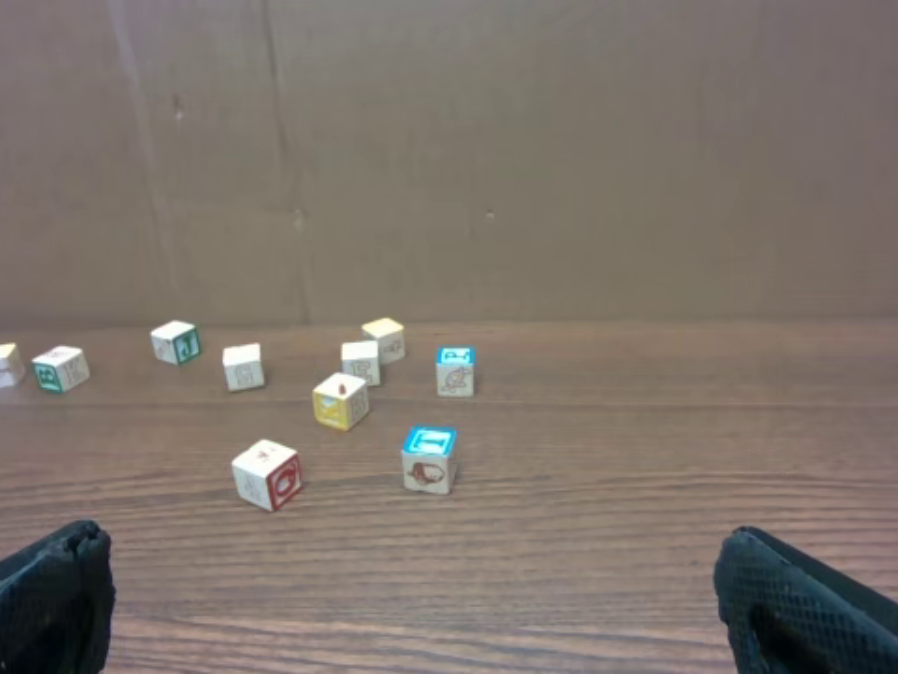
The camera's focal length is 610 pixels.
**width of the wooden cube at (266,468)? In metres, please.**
Roughly 0.045 m.

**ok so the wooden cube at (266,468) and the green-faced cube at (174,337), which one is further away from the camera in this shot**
The green-faced cube.

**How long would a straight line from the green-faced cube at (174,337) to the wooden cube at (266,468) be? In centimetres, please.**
Roughly 24.8 cm.

